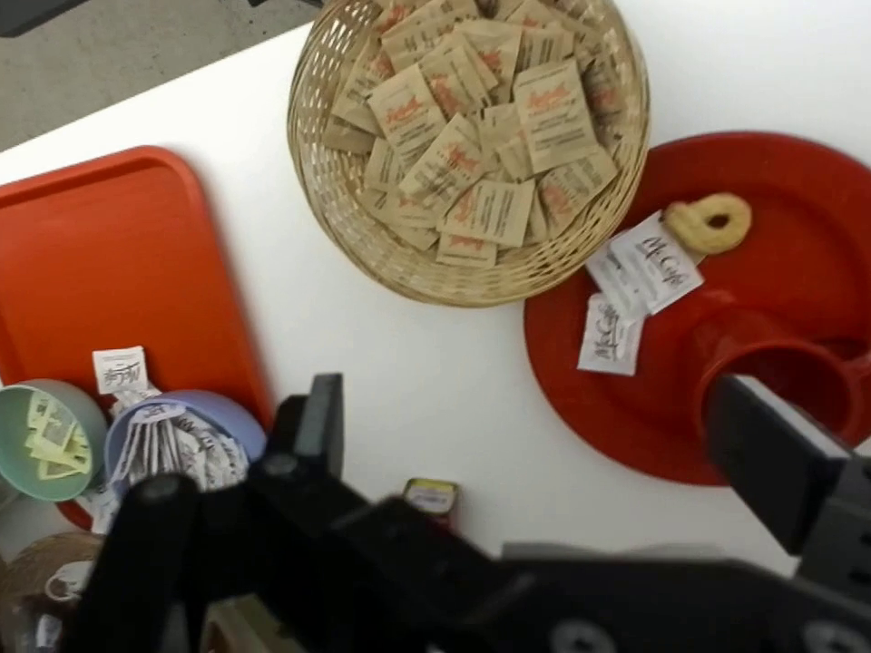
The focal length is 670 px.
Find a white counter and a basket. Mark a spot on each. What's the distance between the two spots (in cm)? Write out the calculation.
White counter: at (396, 362), depth ~ 55.6 cm
Basket: at (401, 267), depth ~ 44.6 cm
Gap across the image ~ 6.9 cm
Depth gap = 55.6 - 44.6 = 11.0 cm
Distance = sqrt(gap across the image**2 + depth gap**2) = sqrt(6.9**2 + 11.0**2) = 13.0 cm
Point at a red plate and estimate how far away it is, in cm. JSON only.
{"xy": [824, 240], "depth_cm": 43.3}
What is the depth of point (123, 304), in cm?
60.4
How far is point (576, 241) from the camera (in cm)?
40.6
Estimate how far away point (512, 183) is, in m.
0.426
